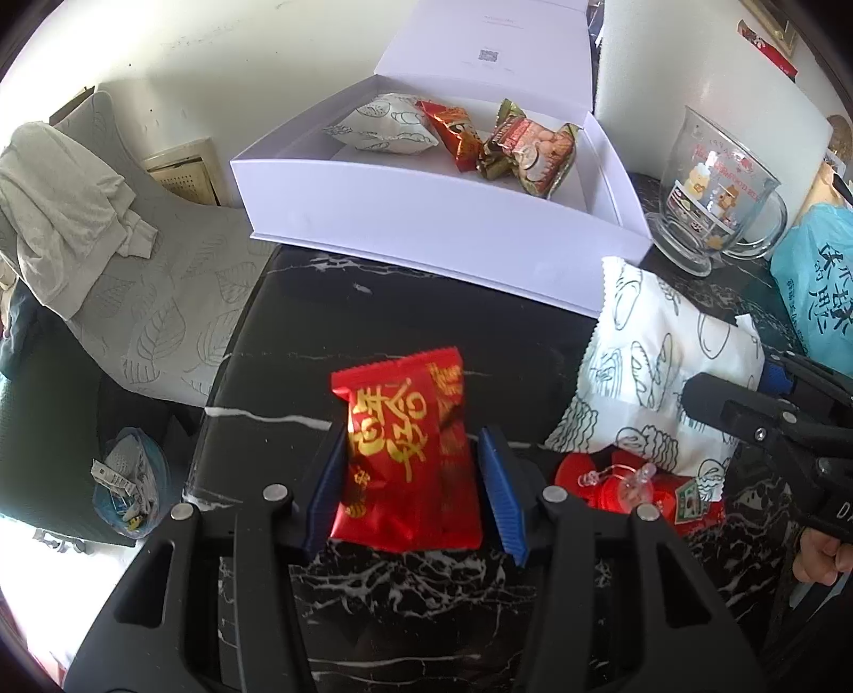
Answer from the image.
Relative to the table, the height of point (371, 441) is 2.4cm.
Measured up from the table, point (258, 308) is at 0.0cm.
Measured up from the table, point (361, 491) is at 2.1cm.
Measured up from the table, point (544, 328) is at 0.0cm.
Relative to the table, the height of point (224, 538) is 5.2cm.
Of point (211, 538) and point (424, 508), point (211, 538) is higher.
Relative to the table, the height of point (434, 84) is 5.0cm.
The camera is 13.0cm above the table.
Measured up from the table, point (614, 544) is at 5.4cm.
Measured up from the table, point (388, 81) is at 5.1cm.
